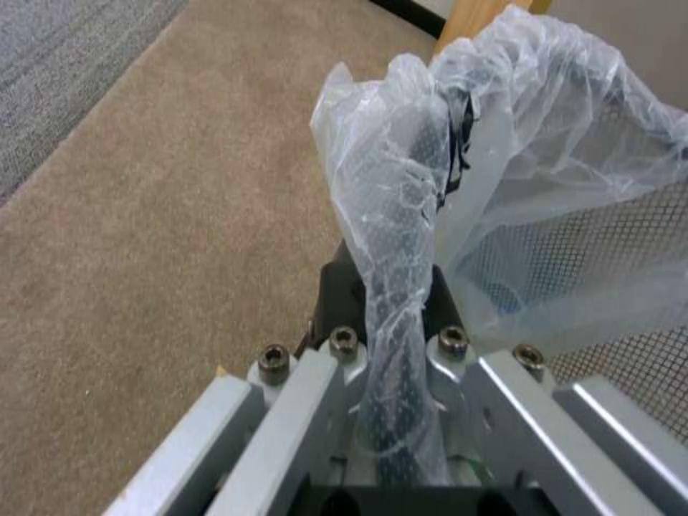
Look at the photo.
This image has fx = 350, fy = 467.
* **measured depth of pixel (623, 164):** 15.8 centimetres
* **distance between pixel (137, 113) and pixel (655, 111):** 58.9 centimetres
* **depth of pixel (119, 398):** 33.3 centimetres
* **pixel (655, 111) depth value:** 14.5 centimetres
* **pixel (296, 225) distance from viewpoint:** 51.4 centimetres
